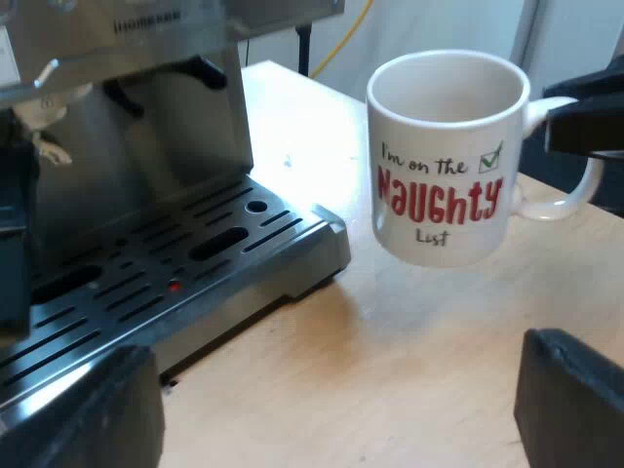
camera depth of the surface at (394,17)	144.6 cm
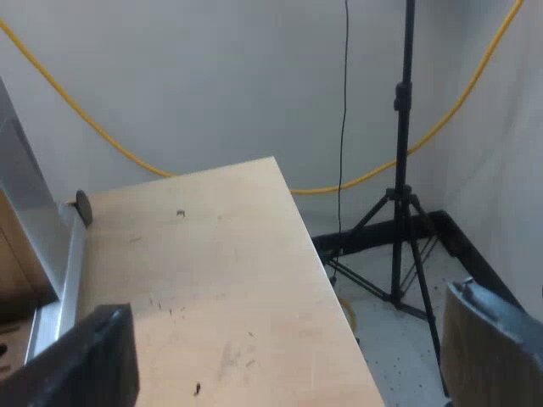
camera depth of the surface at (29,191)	53.0 cm
